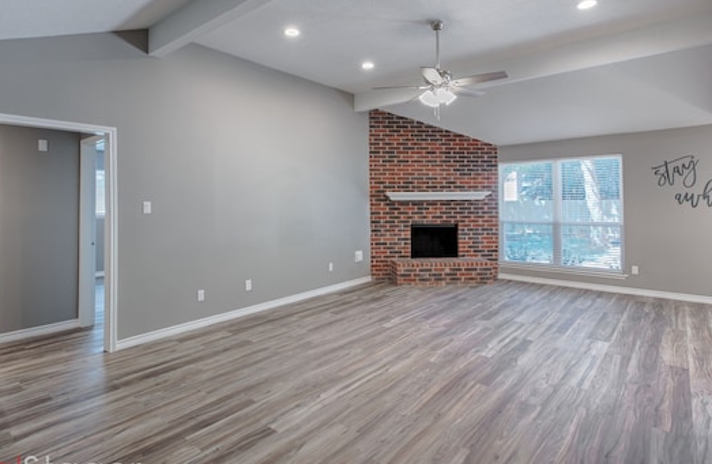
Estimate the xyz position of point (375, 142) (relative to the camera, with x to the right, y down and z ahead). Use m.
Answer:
(0.30, -1.47, 6.47)

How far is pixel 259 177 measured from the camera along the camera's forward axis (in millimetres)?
4697

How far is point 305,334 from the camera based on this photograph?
3.94 meters

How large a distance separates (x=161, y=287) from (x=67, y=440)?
1.76m

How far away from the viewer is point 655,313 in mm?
4747

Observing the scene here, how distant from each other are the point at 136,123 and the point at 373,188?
3.74m

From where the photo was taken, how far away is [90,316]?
170 inches

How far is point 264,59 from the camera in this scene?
4426 mm

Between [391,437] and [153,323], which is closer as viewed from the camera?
[391,437]

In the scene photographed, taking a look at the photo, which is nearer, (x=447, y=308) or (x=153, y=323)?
(x=153, y=323)

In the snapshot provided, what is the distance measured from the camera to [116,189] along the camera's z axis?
347 centimetres

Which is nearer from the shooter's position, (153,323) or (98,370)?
(98,370)

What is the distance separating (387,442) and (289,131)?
3.88m

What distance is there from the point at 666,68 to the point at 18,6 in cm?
539

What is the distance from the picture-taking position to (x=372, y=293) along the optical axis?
5.66 m

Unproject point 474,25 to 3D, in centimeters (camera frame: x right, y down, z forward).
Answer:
(106, -185, 353)

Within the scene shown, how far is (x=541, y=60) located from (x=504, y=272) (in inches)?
145

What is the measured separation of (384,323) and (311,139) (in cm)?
264

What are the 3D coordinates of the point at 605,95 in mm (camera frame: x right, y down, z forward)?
(2843, -1565, 4612)

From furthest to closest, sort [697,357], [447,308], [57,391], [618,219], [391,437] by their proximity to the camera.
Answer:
[618,219], [447,308], [697,357], [57,391], [391,437]

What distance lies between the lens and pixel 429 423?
2.39 m

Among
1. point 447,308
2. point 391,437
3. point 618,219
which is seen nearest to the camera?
point 391,437

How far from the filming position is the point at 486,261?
6429mm
